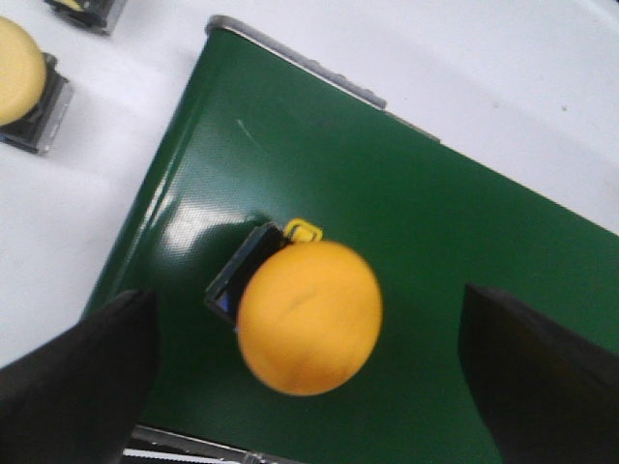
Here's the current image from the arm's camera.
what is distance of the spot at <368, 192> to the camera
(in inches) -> 8 inches.
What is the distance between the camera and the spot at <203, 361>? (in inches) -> 7 inches.
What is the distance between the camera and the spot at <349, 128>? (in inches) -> 8 inches.
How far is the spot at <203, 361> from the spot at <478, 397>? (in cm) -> 11 centimeters.
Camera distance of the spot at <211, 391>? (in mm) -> 184 millimeters.
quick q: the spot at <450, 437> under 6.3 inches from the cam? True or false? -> False.
